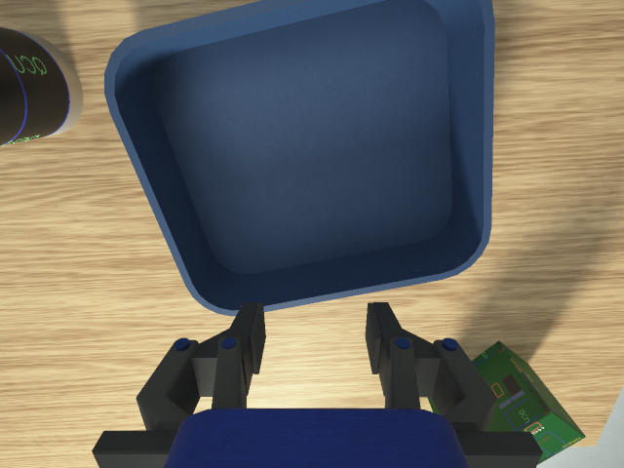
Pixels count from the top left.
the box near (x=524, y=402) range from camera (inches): 11.1
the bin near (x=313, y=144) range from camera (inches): 9.8
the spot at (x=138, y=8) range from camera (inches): 8.4
